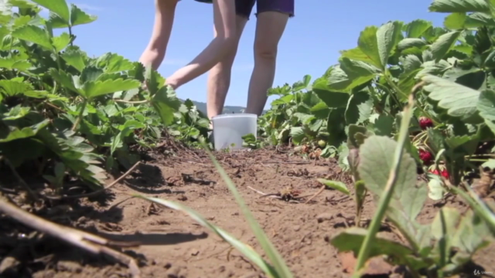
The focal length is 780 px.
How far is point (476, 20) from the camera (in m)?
2.237
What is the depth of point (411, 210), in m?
1.833
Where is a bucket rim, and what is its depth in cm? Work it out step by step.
Position in the image: (235, 116)
Edges: (211, 118), (257, 115)
Size in pixels = sqrt((257 - 211)^2 + (118 - 115)^2) = 46 px
Actual size ≈ 20.5 cm
Depth = focal length * actual size / size in pixels = 780 * 20.5 / 46 = 347.6 cm
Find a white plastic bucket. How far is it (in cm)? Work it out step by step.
Position in the image: (233, 130)
Edges: (213, 139), (257, 117)
Size in pixels = sqrt((257 - 213)^2 + (139 - 117)^2) = 49 px
Actual size ≈ 21.8 cm
Depth = focal length * actual size / size in pixels = 780 * 21.8 / 49 = 347.0 cm
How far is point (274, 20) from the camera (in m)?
3.851
